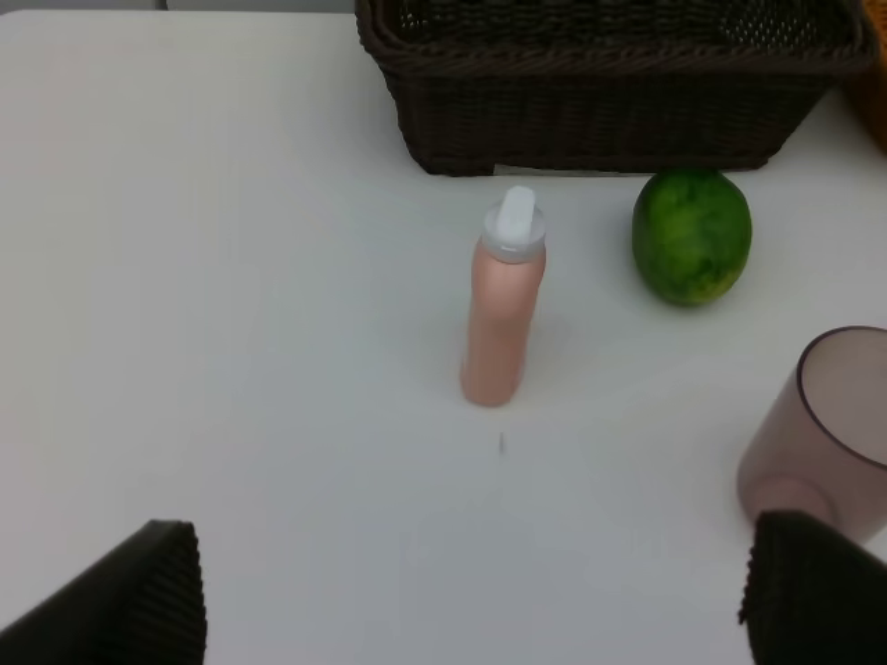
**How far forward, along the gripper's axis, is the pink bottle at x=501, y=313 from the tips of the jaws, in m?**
0.243 meters

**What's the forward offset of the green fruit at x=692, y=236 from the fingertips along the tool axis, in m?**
0.325 meters

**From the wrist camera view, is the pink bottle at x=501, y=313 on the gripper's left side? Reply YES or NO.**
NO

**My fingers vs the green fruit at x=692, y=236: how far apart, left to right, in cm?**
Right by 12.5 centimeters

